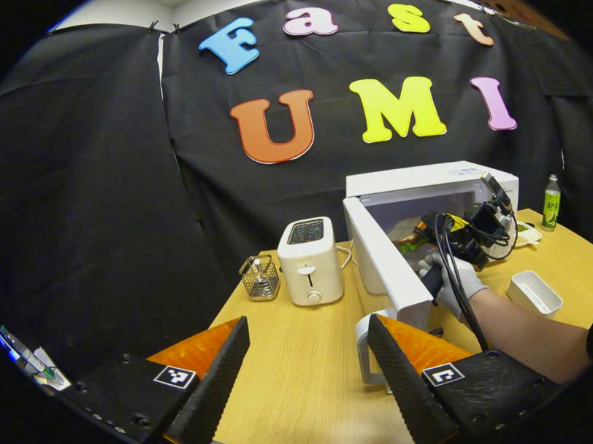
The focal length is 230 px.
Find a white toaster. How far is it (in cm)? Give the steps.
Position in the image: (307, 255)
Opposite edges: (281, 267), (337, 257)
Size in pixels = √((337 − 281)² + (267 − 257)²) = 57 px
Actual size ≈ 11.8 cm
Distance from the camera = focal length × actual size / size in pixels = 230 × 11.8 / 57 = 47.6 cm
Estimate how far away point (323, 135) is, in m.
0.803
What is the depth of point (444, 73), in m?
0.679
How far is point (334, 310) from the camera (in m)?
0.477
